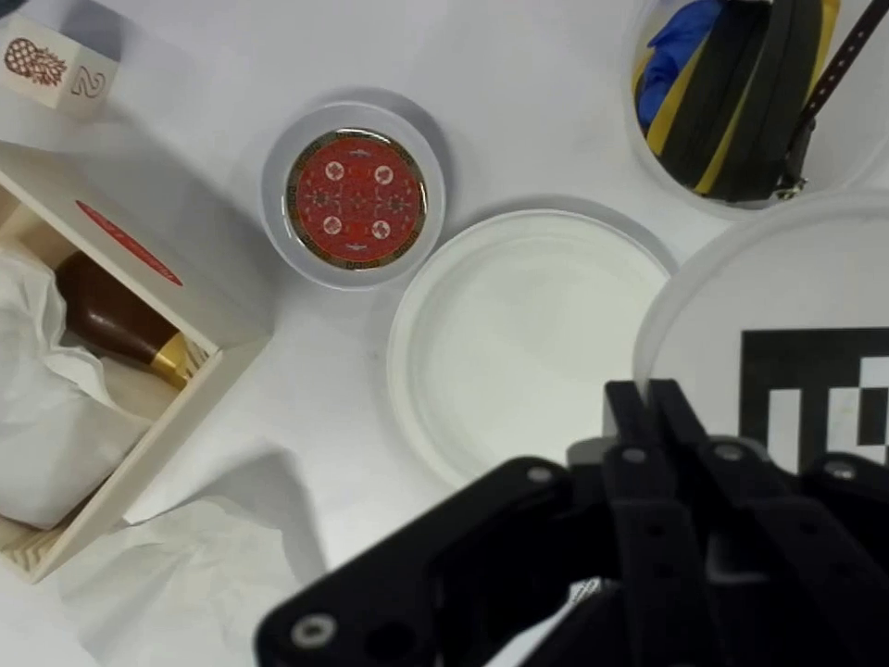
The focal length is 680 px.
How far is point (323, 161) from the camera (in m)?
0.323
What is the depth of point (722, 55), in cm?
26.5
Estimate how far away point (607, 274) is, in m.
0.339
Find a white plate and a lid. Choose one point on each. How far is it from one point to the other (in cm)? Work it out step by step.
White plate: at (528, 297), depth ≈ 34.3 cm
Lid: at (351, 191), depth ≈ 32.6 cm
Offset in the image plane ≈ 9.9 cm
Depth offset = 34.3 − 32.6 = 1.7 cm
Total distance = √(offset in the image plane² + depth offset²) = √(9.9² + 1.7²) = 10.0 cm
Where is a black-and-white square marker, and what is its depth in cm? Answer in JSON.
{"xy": [840, 385], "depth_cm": 18.0}
